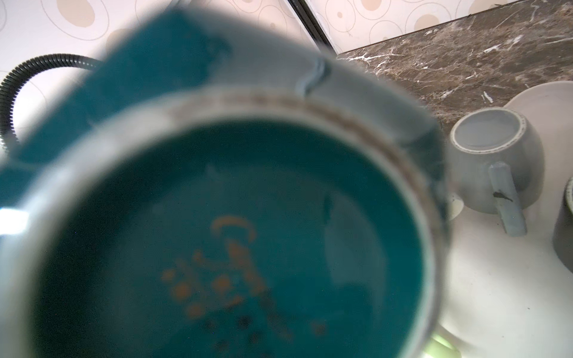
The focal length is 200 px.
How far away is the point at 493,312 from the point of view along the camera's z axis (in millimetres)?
204

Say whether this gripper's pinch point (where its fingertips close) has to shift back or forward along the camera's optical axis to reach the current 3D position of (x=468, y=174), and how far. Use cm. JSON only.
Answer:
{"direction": "forward", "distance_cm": 11.3}

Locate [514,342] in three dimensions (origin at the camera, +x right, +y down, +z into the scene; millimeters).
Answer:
(213, 146, 187)

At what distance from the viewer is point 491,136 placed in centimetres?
18.8

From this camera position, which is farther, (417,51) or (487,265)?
(417,51)

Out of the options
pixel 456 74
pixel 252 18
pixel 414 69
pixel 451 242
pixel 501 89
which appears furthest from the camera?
pixel 252 18

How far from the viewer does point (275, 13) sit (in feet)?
2.08

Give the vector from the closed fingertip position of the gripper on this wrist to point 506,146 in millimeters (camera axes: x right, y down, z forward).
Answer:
(195, -77, 83)

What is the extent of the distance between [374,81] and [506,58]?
0.22 metres

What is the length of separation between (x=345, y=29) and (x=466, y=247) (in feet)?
2.16

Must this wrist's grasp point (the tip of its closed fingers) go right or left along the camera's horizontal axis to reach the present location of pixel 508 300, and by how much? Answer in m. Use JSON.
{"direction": "right", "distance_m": 0.224}

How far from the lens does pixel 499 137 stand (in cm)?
18.3

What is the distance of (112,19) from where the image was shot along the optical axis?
1.489 feet

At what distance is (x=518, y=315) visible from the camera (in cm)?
19.2

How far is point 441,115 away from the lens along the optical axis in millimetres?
341

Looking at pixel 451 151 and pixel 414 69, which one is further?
pixel 414 69

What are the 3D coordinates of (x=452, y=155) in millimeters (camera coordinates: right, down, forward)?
(177, -22, 213)

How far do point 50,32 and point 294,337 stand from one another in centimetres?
68.9

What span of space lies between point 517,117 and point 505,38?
268 millimetres

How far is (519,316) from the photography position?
19.2 centimetres

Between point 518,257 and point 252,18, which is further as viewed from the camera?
point 252,18

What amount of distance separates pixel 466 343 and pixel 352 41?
0.73 meters

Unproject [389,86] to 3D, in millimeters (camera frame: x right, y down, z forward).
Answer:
(227, -187, 442)

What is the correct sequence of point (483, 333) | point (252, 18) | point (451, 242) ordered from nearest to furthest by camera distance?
1. point (483, 333)
2. point (451, 242)
3. point (252, 18)

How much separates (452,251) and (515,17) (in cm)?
39.3

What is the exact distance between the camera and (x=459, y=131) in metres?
0.21

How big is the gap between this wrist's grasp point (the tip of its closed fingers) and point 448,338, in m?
0.24
